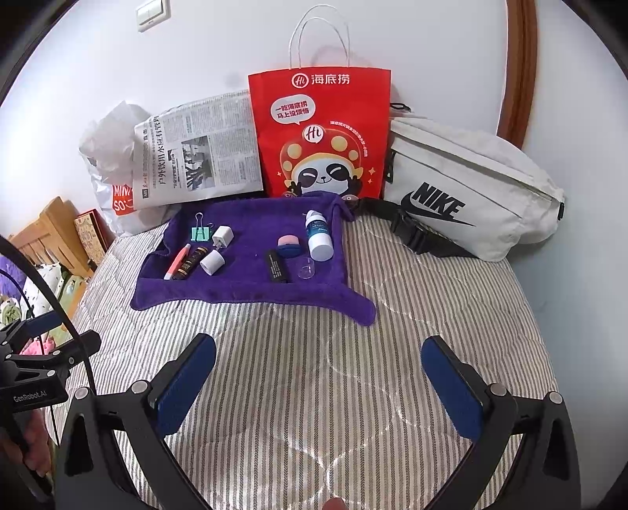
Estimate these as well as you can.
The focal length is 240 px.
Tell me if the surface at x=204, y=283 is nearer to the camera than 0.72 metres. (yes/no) yes
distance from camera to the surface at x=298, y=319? around 0.311 metres
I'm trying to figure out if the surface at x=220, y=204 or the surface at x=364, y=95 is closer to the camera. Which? the surface at x=364, y=95
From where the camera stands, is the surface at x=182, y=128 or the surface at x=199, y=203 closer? the surface at x=182, y=128
